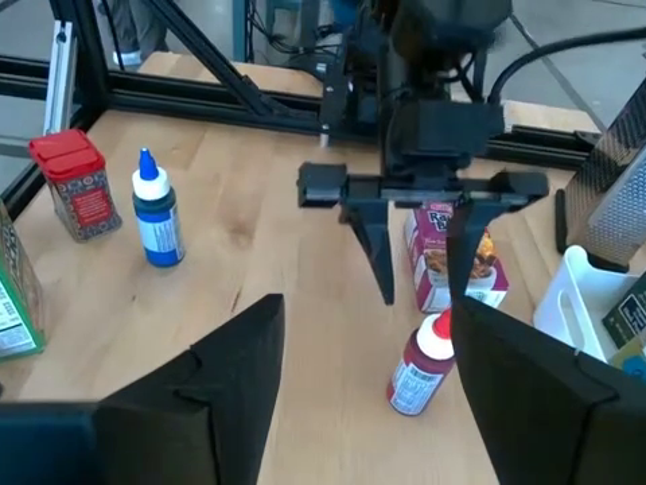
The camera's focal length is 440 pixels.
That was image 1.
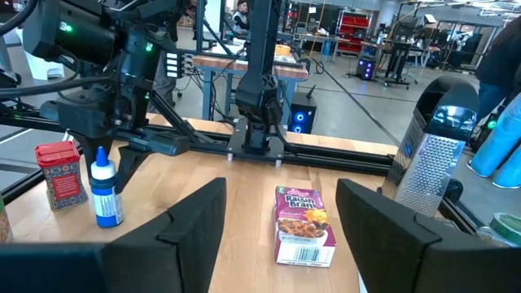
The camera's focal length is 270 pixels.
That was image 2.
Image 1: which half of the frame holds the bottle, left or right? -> left
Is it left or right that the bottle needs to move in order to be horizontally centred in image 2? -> right
